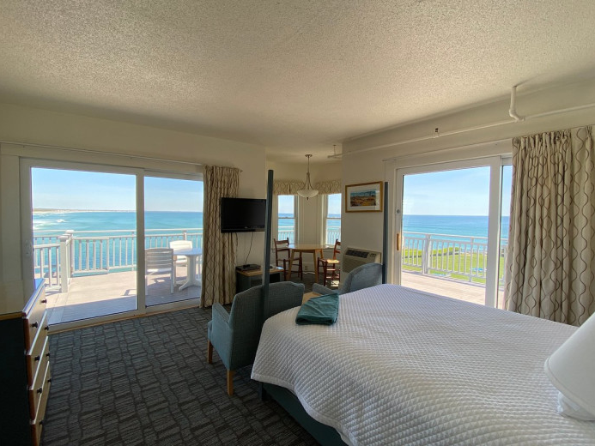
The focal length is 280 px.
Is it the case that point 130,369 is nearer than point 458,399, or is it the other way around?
point 458,399

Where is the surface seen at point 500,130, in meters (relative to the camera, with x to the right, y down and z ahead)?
(2.11, -0.96, 2.84)

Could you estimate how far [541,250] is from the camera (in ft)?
8.22

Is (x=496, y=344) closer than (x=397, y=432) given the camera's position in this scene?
No

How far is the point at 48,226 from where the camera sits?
11.1 ft

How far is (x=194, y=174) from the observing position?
420cm

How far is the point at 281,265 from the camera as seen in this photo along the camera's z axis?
6727 mm

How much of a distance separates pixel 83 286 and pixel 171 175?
240 cm

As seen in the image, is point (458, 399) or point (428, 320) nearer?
point (458, 399)

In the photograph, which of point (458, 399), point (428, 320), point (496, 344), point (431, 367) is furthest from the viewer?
point (428, 320)

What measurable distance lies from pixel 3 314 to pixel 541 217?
3917 mm

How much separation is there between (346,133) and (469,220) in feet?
6.60

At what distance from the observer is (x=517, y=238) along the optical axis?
265 centimetres

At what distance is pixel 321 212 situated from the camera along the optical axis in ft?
22.0

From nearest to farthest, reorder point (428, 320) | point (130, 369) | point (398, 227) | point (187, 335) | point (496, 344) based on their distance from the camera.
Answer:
point (496, 344) → point (428, 320) → point (130, 369) → point (187, 335) → point (398, 227)

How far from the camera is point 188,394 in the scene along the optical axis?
7.06ft

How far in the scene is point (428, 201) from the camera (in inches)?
144

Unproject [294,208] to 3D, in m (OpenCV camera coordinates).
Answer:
(-0.06, -0.35, 6.75)

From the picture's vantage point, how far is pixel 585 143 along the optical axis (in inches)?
90.7

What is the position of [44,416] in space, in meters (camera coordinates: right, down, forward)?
(-1.70, 1.30, 1.85)

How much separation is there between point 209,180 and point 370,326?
3.28m

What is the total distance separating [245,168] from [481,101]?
3328 millimetres

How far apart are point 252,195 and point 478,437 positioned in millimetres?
4237
